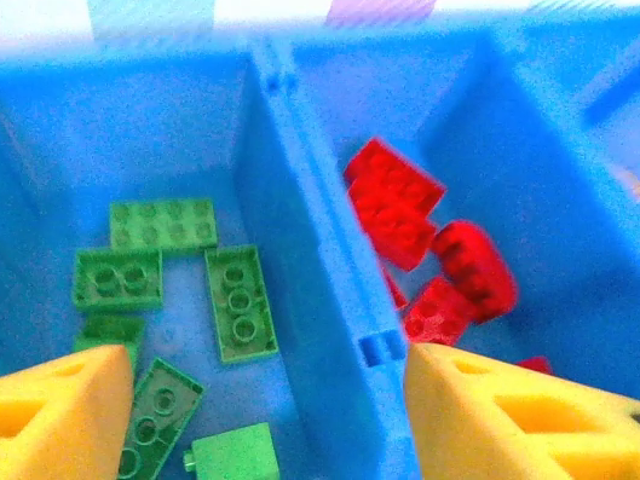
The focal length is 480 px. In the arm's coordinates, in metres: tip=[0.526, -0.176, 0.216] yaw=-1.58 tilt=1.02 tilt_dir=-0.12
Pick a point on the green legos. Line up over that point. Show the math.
Green legos: at (238, 304)
Spot straight below the gripper: (205, 438)
Offset right in the image ≈ 0.016 m
Offset up in the image ≈ 0.072 m
Image right, in the arm's axes = (cos(yaw), sin(yaw)) = (cos(-1.58), sin(-1.58)) = (-0.009, -1.000)
Image up, in the arm's axes = (-sin(yaw), cos(yaw)) = (1.000, -0.009)
Move = offset right × image right + offset up × image up = 0.016 × (-0.009, -1.000) + 0.072 × (1.000, -0.009) = (0.072, -0.017) m
Goal = tip + move = (0.526, -0.176) + (0.072, -0.017) = (0.598, -0.193) m
Distance to move = √(0.072² + (-0.017)²) = 0.074 m
Lined up already (within 0.02 m)? 0.074 ≥ 0.02, so no
